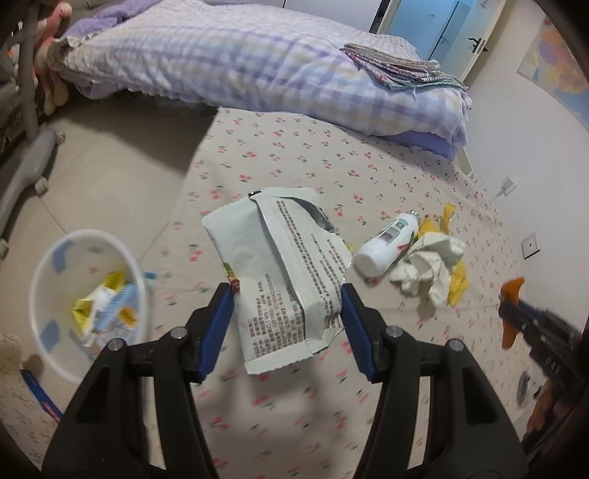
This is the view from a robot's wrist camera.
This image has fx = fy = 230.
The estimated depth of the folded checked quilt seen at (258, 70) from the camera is 37.6 centimeters.
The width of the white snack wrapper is 6.5 centimeters.
